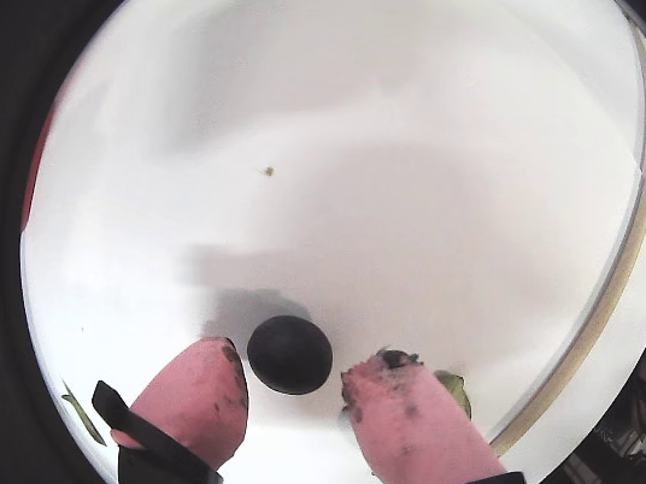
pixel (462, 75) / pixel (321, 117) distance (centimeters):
4.2
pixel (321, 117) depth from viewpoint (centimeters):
12.2
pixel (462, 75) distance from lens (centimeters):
12.4
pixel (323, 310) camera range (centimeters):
12.8
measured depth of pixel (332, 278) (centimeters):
12.8
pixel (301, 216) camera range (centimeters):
12.5
